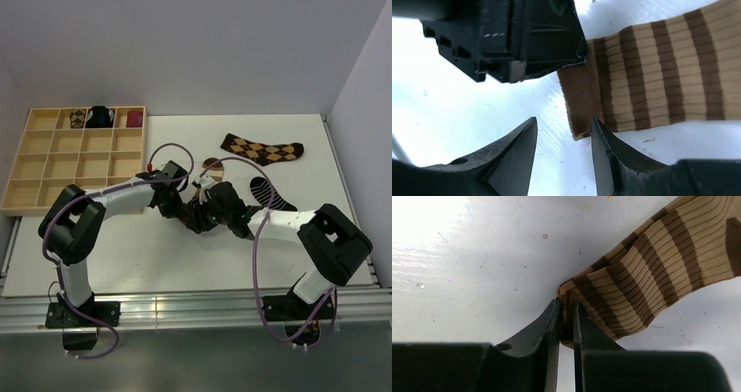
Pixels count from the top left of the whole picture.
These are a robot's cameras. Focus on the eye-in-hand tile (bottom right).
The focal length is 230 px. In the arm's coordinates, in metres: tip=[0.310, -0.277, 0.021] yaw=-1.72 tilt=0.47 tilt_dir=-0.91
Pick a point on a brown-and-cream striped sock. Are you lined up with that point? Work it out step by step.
Brown-and-cream striped sock: pixel (665, 271)
Where the gripper would land: (564, 298)
Error right in the image ≈ 0.074 m
Error up in the image ≈ 0.012 m
Image right, in the arm's axes = (cos(yaw), sin(yaw)) = (cos(-1.72), sin(-1.72)) = (-0.149, -0.989)
Image up, in the arm's axes = (-sin(yaw), cos(yaw)) = (0.989, -0.149)
Move = error right × image right + error up × image up = 0.074 × (-0.149, -0.989) + 0.012 × (0.989, -0.149) = (0.001, -0.075) m
Goal = tip + move = (0.310, -0.277) + (0.001, -0.075) = (0.311, -0.352) m
Distance to move = √(0.001² + (-0.075)²) = 0.075 m
Lined up (within 0.02 m)? 0.075 ≥ 0.02, so no
